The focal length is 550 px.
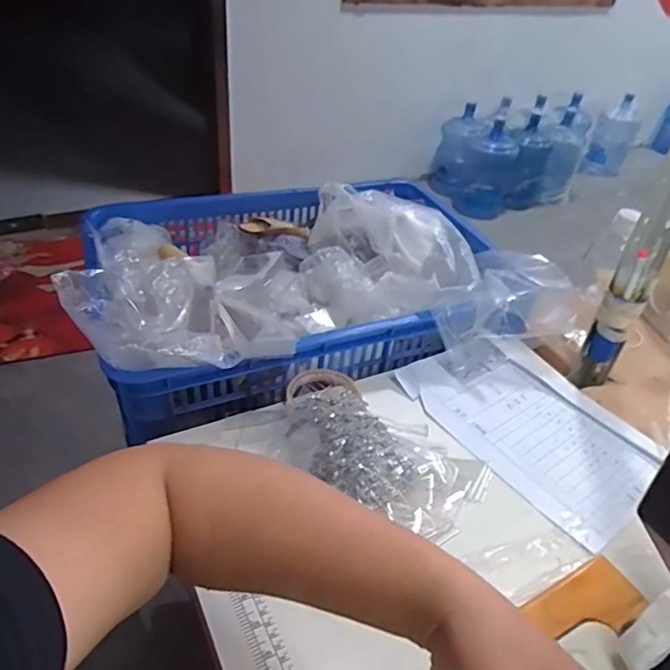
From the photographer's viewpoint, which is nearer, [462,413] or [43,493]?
[43,493]

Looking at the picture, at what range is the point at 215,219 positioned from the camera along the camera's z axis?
3.091 feet

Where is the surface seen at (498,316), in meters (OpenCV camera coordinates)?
(0.219, -0.025, 0.733)

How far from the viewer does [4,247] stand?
2204 mm

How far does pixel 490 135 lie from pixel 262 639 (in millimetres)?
2500

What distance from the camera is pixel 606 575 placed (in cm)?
47.9

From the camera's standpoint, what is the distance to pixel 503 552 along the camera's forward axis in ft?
1.703

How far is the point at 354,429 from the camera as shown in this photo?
51.7 centimetres

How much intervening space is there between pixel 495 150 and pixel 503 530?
90.95 inches

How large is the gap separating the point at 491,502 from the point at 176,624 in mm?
839

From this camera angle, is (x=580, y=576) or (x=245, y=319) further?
(x=245, y=319)

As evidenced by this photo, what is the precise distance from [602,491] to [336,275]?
44.3 centimetres

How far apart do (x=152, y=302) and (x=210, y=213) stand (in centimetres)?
29.6

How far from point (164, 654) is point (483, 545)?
0.865 meters

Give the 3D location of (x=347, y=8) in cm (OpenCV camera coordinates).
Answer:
(5.5, -140.5, 235.9)

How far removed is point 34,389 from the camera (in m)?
1.658

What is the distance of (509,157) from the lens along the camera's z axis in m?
2.555

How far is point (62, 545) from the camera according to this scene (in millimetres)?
275

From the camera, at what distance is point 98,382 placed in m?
1.663

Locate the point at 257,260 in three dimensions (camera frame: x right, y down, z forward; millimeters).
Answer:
(-110, -106, 779)

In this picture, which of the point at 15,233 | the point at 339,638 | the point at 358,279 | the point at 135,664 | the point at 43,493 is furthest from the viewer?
the point at 15,233

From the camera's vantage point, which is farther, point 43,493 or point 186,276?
point 186,276

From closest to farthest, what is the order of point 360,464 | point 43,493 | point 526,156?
point 43,493
point 360,464
point 526,156
